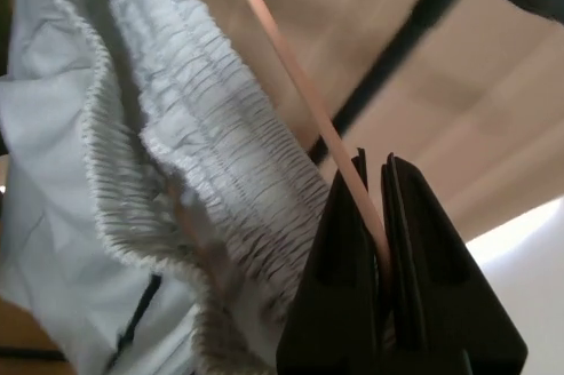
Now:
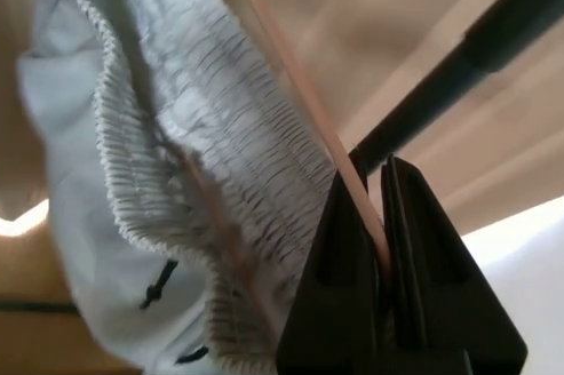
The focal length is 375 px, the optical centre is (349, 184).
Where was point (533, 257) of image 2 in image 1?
[531, 261]
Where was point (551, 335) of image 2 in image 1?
[551, 337]
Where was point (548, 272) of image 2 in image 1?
[545, 275]
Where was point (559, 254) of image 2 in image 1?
[555, 256]
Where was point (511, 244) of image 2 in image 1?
[511, 249]
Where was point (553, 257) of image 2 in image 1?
[549, 260]
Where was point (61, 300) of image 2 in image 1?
hidden
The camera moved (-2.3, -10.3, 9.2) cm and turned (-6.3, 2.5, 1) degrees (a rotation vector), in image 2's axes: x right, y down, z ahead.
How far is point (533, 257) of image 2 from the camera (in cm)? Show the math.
Same point in image 1: (531, 261)
Lens distortion: small
With the camera's turn undone = (531, 261) rotated by (6.3, -2.5, -1) degrees = (509, 215)
Disparity in y = 215 - 257 = -42 px
Pixels from centre = 215 - 184 = 31 px
Depth = (focal length · move down - pixels from centre · move ahead) / disparity = (375 · (-10.3) - 31 · 9.2) / (-42) = (-3862.5 - 285.2) / (-42) = -4147.7 / (-42) = 98.8 cm
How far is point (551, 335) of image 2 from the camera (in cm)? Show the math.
Same point in image 1: (551, 337)
Lens distortion: small
With the camera's turn undone = (551, 337) rotated by (6.3, -2.5, -1) degrees = (526, 285)
Disparity in y = 285 - 335 = -50 px
Pixels from centre = 285 - 184 = 101 px
Depth = (focal length · move down - pixels from centre · move ahead) / disparity = (375 · (-10.3) - 101 · 9.2) / (-50) = (-3862.5 - 929.2) / (-50) = -4791.7 / (-50) = 95.8 cm
